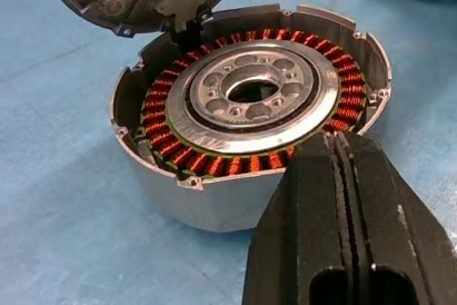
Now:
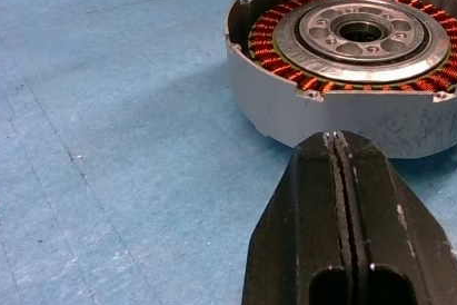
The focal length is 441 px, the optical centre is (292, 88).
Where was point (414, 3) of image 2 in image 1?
[309, 41]
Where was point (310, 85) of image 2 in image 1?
[197, 165]
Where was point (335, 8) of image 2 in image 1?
[228, 61]
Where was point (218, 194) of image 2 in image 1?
[126, 282]
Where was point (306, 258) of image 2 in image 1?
on the gripper
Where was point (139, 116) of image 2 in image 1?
[46, 202]
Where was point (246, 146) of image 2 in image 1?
[154, 220]
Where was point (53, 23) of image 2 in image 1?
out of view
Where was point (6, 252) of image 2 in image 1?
out of view
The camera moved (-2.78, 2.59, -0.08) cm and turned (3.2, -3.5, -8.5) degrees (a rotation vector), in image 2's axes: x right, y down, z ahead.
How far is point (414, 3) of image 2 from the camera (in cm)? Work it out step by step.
In image 1: (309, 41)
Lens distortion: small
Without the rotation = (309, 41) rotated by (-3.2, 3.5, 8.5) degrees = (341, 71)
Disparity in x = 341 - 414 = -73 px
Pixels from centre = 341 - 292 = 49 px
Depth = (focal length * move right - pixels from centre * move ahead) / disparity = (441 * (-2.78) - 49 * (-0.08)) / (-73) = (-1225.98 - (-3.92)) / (-73) = -1222.06 / (-73) = 16.7 cm
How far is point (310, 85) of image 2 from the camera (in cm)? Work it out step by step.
In image 1: (197, 165)
Lens distortion: small
Without the rotation = (197, 165) rotated by (-3.2, 3.5, 8.5) degrees = (212, 177)
Disparity in x = 212 - 310 = -98 px
Pixels from centre = 212 - 292 = -80 px
Depth = (focal length * move right - pixels from centre * move ahead) / disparity = (441 * (-2.78) - (-80) * (-0.08)) / (-98) = (-1225.98 - 6.4) / (-98) = -1232.38 / (-98) = 12.6 cm
